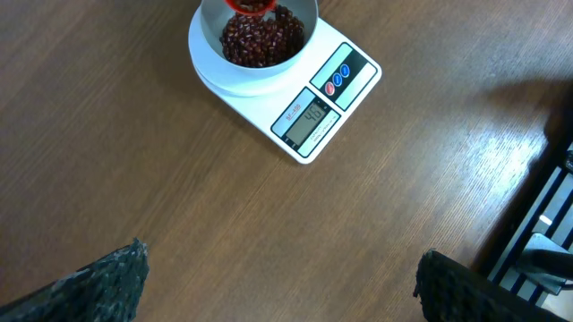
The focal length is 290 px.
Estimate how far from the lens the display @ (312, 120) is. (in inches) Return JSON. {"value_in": 13.5}
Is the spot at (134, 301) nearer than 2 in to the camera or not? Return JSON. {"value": false}
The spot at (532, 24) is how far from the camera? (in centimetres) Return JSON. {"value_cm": 37.0}
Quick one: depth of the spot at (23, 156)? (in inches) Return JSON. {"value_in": 14.4}
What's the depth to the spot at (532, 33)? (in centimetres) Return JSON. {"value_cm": 36.8}
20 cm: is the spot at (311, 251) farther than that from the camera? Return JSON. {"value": true}
